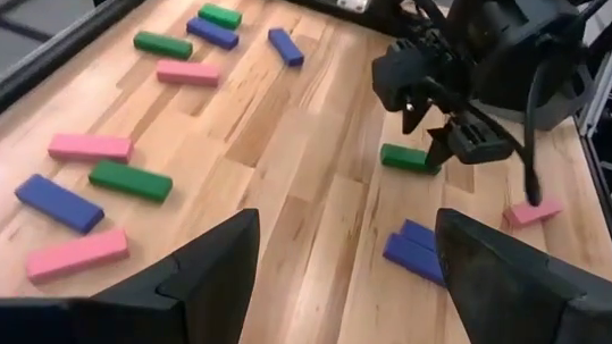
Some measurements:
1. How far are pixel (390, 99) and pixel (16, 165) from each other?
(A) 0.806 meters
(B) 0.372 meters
B
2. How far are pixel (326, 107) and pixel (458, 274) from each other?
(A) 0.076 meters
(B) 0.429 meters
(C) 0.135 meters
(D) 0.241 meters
B
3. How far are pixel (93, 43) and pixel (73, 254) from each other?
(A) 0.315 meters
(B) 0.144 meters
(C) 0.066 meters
A
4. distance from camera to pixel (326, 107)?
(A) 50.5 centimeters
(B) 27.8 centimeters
A
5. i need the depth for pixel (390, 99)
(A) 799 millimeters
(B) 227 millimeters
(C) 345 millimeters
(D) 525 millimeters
C
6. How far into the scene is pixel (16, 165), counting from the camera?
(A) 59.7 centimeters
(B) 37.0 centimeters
B
